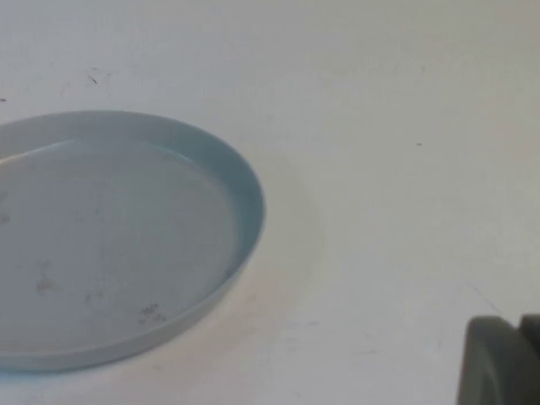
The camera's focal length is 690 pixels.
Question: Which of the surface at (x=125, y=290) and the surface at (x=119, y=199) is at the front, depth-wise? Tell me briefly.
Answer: The surface at (x=125, y=290), by the look of it.

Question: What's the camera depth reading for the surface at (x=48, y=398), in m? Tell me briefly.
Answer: 0.276 m or so.

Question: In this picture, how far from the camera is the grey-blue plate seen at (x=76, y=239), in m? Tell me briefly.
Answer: Roughly 0.346 m.

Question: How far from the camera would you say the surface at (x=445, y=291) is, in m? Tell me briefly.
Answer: Roughly 0.343 m.

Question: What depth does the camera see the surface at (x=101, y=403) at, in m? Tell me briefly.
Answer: Approximately 0.277 m.

